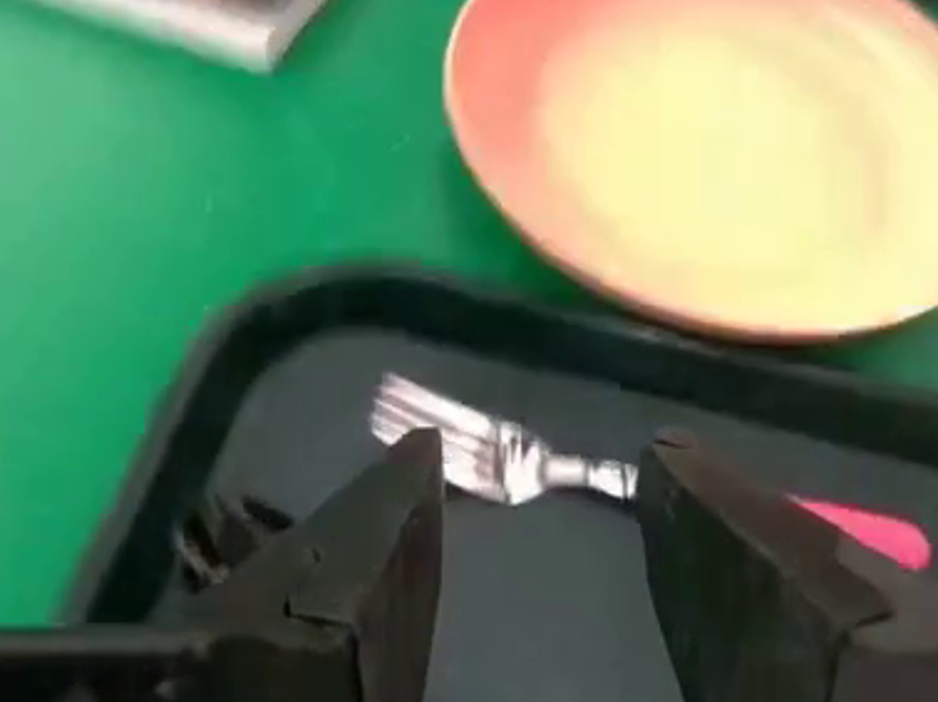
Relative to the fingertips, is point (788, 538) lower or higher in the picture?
lower

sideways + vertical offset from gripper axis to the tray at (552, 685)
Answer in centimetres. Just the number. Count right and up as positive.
1.5, -13.0

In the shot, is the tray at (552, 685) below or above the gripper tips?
below

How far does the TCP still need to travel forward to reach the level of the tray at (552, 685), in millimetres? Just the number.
94

